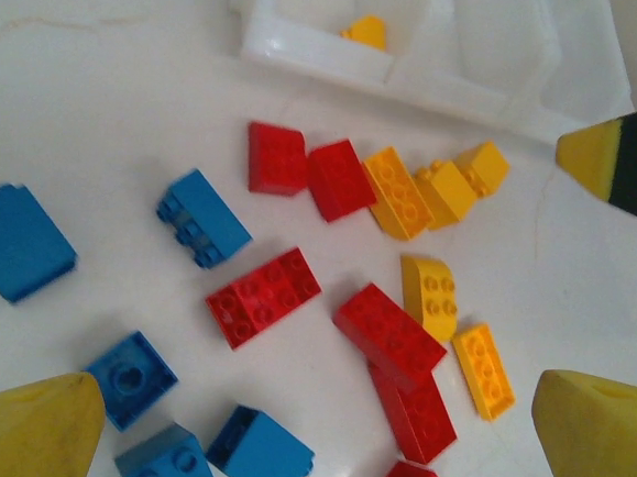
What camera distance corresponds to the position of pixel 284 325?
10.27 inches

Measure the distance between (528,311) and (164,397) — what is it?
0.307 meters

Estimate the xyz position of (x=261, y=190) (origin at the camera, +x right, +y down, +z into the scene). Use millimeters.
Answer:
(-35, -30, 266)

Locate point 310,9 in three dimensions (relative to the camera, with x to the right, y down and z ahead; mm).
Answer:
(-6, -176, 327)

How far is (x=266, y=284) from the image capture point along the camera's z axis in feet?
0.790

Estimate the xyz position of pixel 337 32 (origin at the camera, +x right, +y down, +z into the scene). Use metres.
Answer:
(0.015, -0.162, 0.336)

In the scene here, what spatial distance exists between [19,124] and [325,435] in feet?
0.781

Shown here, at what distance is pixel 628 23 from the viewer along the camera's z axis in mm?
639

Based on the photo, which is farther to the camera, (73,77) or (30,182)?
(73,77)

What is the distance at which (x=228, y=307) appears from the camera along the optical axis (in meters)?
0.225

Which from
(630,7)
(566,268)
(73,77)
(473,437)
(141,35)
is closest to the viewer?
(73,77)

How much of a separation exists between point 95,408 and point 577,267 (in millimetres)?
457

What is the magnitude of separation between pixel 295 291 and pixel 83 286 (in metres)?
0.111

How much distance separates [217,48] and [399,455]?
0.291 meters

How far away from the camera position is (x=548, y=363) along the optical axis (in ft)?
1.236

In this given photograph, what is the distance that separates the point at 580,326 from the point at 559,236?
88 millimetres

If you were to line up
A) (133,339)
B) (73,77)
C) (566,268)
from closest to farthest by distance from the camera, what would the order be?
(133,339)
(73,77)
(566,268)

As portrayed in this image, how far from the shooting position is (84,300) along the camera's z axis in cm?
21.0

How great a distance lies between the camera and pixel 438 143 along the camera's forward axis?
0.369 meters

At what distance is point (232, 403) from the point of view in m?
0.235

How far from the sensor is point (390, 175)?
12.04 inches

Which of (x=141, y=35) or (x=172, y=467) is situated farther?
(x=141, y=35)

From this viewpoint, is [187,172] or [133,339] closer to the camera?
[133,339]
